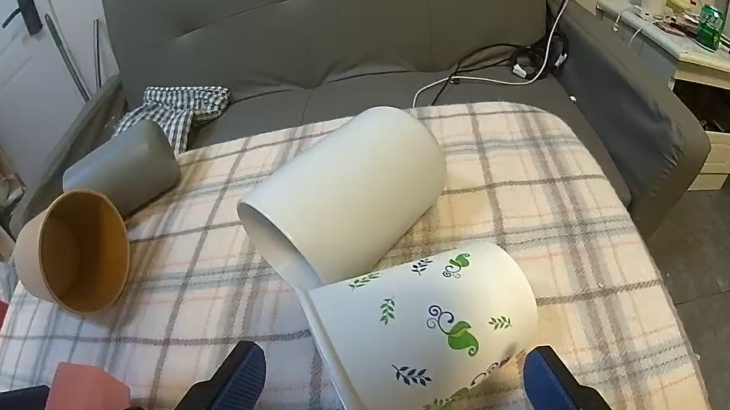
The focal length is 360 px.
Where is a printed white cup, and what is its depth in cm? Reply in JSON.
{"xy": [411, 336], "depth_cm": 11.3}
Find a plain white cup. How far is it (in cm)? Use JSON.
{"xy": [325, 217], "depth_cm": 15.2}
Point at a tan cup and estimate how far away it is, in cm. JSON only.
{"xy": [84, 257], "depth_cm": 22.5}
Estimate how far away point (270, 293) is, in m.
0.20
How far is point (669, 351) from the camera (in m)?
0.15
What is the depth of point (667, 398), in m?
0.13
